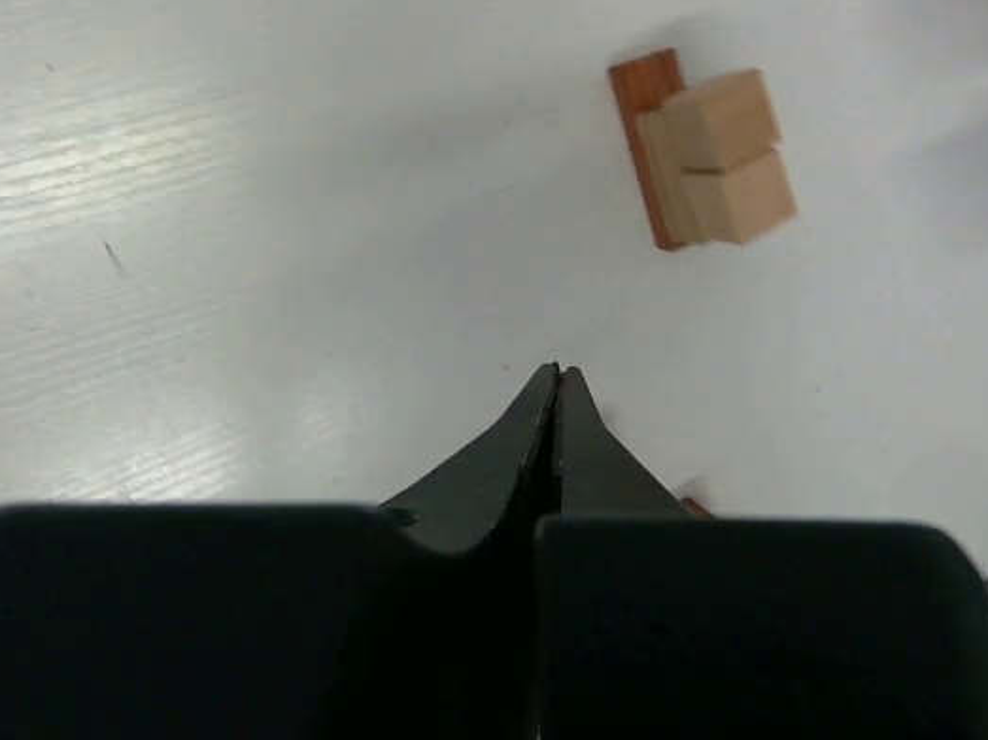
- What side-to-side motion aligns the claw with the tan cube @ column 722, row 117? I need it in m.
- 0.055 m to the right
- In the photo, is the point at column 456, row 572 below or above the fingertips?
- below
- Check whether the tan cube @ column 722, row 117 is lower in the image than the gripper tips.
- no
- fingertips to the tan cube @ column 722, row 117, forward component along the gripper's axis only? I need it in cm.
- 14.7 cm
